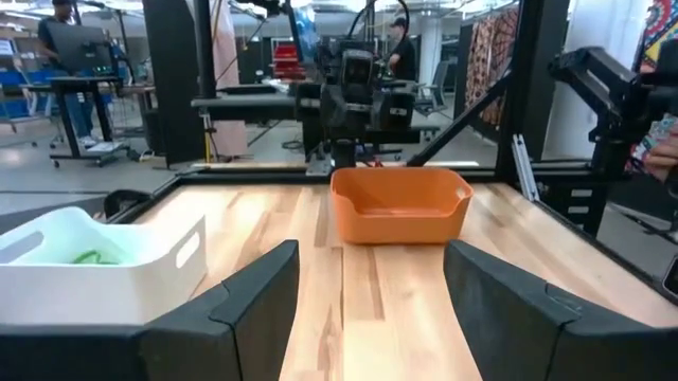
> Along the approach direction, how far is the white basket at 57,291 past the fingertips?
That'd be 0.168 m.
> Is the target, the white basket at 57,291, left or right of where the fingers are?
Pretty sure it's left.
